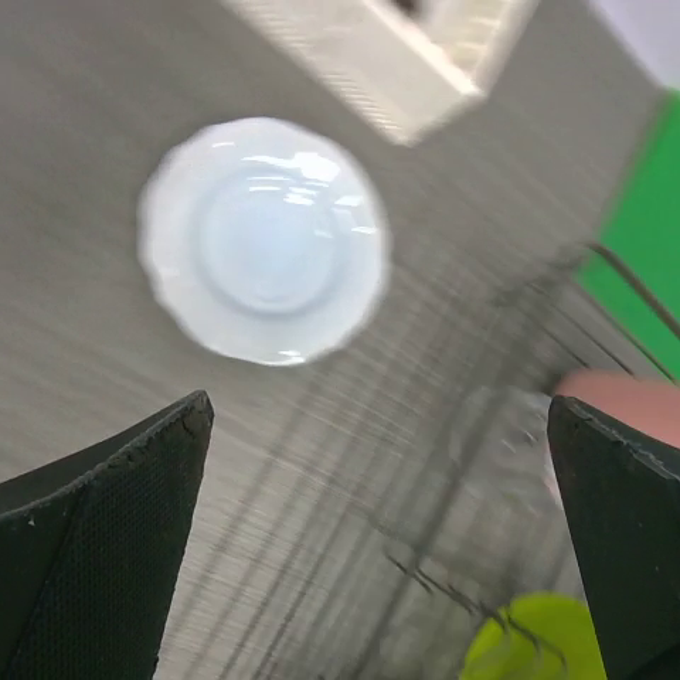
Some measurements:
Q: lateral offset of the white plate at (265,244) from the end effector's fingertips. Answer in meters. 0.075 m to the left.
Looking at this photo, what's the depth of the white plate? Answer in meters. 0.333 m.
